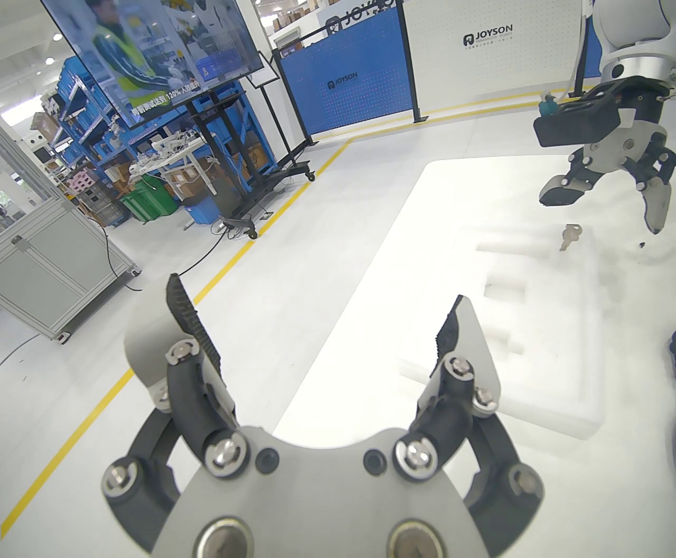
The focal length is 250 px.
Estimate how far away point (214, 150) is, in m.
2.115
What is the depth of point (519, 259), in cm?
36.5
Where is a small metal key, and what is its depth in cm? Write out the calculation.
Location: (571, 233)
Endpoints: (563, 250), (576, 224)
Size in pixels = sqrt((576 - 563)^2 + (250 - 224)^2) = 29 px
Physical size: about 4.0 cm
Distance from the camera = focal length * physical size / size in pixels = 250 * 4.0 / 29 = 34.5 cm
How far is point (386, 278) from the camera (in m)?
0.462
